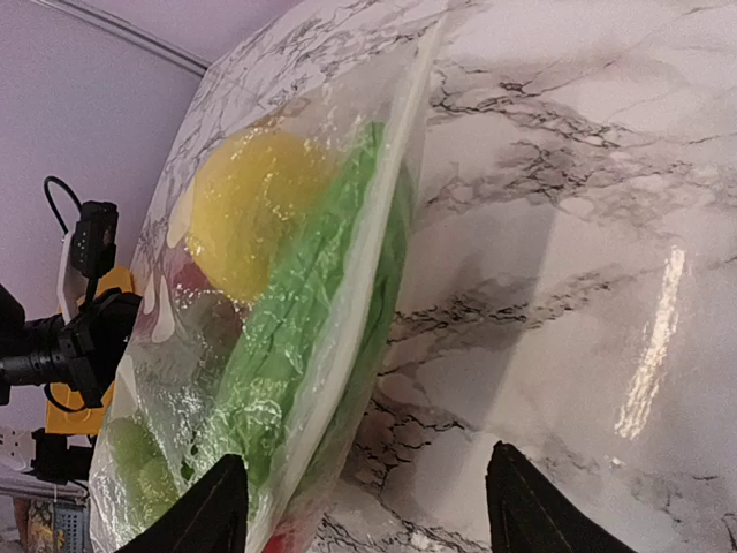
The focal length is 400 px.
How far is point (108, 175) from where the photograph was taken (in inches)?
25.96

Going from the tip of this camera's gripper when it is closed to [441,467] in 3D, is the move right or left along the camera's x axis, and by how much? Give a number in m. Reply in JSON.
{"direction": "right", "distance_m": 0.032}

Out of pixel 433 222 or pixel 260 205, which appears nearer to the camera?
pixel 260 205

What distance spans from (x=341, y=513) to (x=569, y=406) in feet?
0.399

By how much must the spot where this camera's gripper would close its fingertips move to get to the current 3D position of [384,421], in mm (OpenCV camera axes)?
(10, 15, 77)

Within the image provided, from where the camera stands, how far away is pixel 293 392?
102mm

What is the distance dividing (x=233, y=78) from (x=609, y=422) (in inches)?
22.54

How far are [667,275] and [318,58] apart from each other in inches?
12.56

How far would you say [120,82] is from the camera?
0.633 meters

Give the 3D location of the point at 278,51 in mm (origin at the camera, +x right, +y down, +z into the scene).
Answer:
(-93, -255, 401)

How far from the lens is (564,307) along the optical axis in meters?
0.127

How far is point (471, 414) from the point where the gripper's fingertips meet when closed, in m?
0.064

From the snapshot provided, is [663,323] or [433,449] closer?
[663,323]

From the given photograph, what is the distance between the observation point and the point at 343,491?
0.175 metres

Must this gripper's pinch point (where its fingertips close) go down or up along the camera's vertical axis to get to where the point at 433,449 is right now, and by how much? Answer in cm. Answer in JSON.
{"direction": "down", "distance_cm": 2.0}

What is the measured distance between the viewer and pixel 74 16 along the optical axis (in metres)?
0.528

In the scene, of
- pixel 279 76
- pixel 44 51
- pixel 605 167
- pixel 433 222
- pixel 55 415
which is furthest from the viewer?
pixel 44 51

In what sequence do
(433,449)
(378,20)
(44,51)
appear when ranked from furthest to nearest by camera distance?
(44,51), (378,20), (433,449)

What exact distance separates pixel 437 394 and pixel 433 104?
14.8cm

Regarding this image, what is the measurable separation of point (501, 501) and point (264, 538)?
63mm

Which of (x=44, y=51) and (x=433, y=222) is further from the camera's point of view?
(x=44, y=51)

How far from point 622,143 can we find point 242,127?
374mm

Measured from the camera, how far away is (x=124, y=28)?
0.589m

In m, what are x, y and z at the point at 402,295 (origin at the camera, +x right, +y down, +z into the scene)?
(0.020, 0.010, 0.183)

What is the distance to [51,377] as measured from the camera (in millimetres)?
251

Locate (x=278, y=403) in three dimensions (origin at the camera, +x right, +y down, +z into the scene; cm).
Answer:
(-2.2, 3.5, 10.2)

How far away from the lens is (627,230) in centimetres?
11.6
